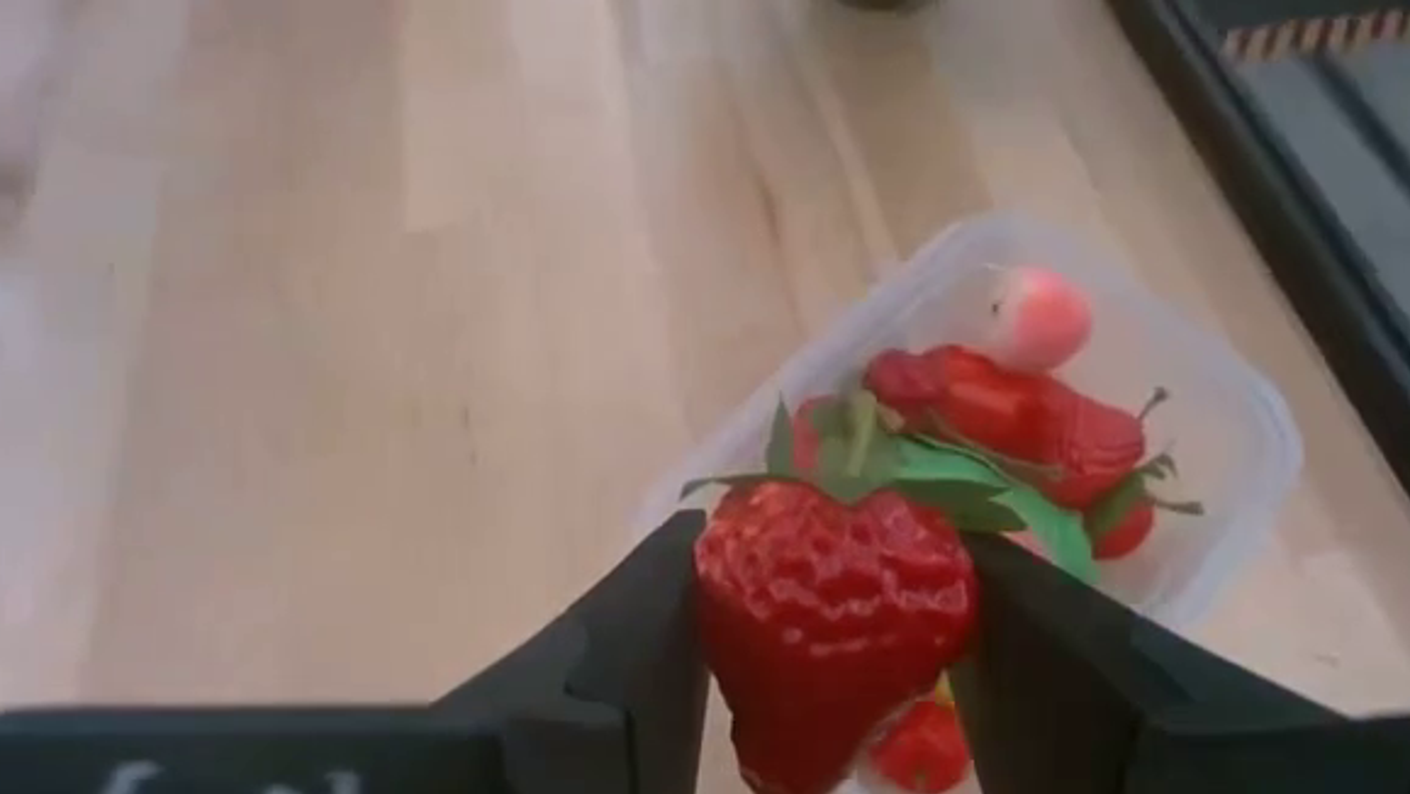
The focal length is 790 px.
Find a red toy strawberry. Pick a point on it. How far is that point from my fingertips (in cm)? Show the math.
Where the fingertips would meet: pixel (811, 570), depth ≈ 10.9 cm
Red toy strawberry: pixel (826, 639), depth ≈ 8.3 cm
Forward = object depth - fingertip depth = 8.3 - 10.9 = -2.6 cm
Right of the fingertips ≈ -0.1 cm
Down from the fingertips ≈ 0.3 cm
Total distance = sqrt(forward^2 + right^2 + down^2) = sqrt((-2.6)^2 + (-0.1)^2 + 0.3^2) = 2.6 cm
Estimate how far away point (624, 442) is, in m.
0.268
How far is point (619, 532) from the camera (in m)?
0.253
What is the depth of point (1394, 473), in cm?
27.4
